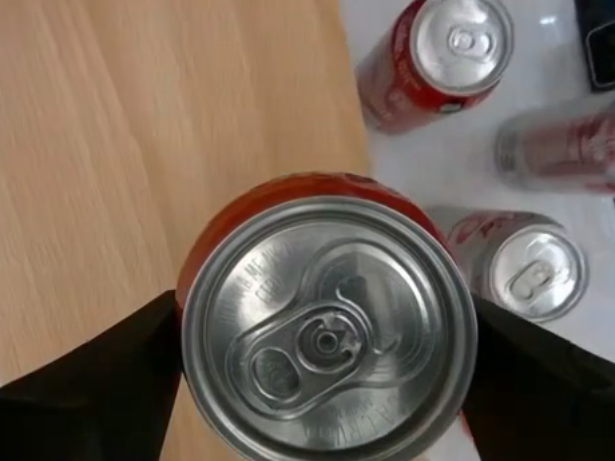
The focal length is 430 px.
pixel (491, 178) depth: 0.36 m
distance camera to pixel (530, 90): 0.35 m
farther target (pixel (582, 337), pixel (155, 112)): Pixel (582, 337)
pixel (384, 30) depth beyond pixel (78, 374): 0.28 m
